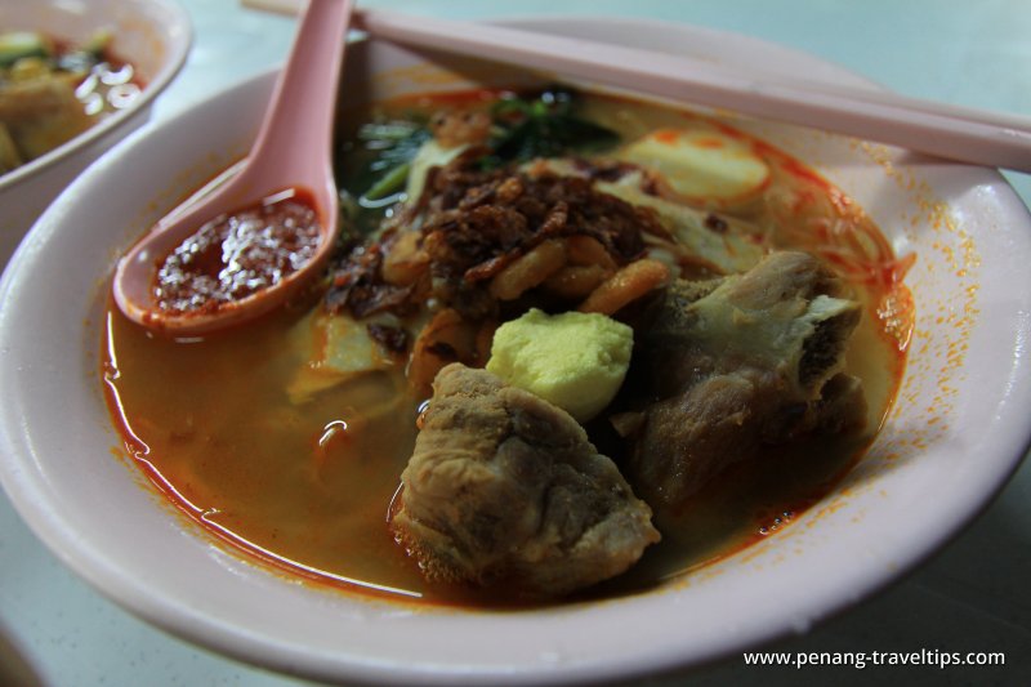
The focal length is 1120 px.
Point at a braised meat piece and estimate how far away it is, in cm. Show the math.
Location: (513, 494)
Edge pixels: (418, 437), (632, 563)
Size in the image = √((632 − 418)² + (563 − 437)²) = 248 px
Physical size ≈ 4.7 cm
Depth = focal length × physical size ÷ size in the image = 1120 × 4.7 ÷ 248 = 21.2 cm
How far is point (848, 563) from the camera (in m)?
0.190
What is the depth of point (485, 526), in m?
0.207
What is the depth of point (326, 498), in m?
0.247
